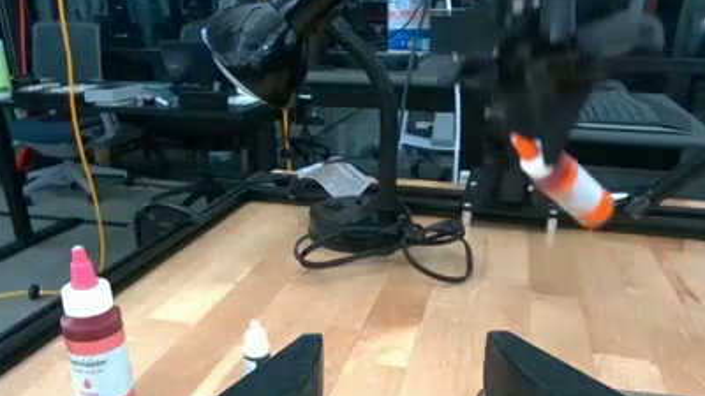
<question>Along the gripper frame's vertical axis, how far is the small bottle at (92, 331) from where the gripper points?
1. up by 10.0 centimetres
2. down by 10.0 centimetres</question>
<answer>2</answer>
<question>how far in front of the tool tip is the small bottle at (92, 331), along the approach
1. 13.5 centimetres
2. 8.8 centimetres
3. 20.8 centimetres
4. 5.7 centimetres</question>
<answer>3</answer>
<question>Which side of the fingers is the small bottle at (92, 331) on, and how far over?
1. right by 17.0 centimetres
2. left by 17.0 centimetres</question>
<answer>2</answer>
